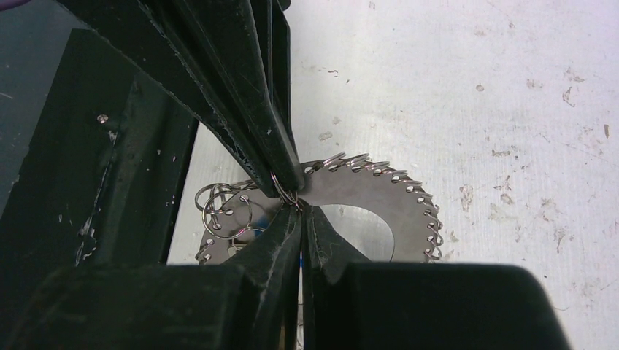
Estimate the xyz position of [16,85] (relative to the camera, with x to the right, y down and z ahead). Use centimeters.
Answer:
(-25.9, -7.9, 27.9)

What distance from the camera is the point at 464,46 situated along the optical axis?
11.42 inches

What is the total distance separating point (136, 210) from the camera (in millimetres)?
250

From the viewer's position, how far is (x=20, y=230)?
24.5 centimetres

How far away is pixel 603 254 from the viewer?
239 mm

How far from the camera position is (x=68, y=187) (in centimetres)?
25.4

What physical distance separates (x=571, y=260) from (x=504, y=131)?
0.11m

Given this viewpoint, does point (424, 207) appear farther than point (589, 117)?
No

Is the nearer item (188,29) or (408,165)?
(188,29)

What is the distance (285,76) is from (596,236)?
272 mm

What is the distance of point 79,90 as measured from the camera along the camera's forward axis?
0.907 feet

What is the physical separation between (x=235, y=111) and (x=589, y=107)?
12.55 inches

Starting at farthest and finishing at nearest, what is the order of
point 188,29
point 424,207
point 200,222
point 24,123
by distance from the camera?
point 24,123 → point 200,222 → point 424,207 → point 188,29

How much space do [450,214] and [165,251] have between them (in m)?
0.22

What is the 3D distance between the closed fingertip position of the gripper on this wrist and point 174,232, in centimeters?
14.2

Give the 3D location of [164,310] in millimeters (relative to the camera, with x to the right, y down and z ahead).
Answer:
(-14, 14, 31)

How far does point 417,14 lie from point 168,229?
0.29 meters

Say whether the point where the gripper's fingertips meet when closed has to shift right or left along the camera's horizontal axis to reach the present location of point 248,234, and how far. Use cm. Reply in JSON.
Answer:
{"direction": "left", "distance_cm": 2.6}

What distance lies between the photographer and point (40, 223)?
0.25 m

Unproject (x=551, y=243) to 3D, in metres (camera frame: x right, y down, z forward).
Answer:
(0.189, 0.054, 0.242)

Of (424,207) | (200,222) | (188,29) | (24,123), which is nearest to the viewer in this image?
(188,29)

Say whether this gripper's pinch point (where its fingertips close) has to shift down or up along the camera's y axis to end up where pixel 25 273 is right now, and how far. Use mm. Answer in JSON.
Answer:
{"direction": "down", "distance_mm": 56}

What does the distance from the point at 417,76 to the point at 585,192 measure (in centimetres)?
16.4

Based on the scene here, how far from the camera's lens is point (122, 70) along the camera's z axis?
0.28m

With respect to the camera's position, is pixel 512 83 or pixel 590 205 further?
pixel 512 83

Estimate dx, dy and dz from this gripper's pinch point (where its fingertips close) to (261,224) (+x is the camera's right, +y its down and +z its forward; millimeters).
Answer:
(-19, 6, 6)

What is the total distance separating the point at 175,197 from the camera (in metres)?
0.25
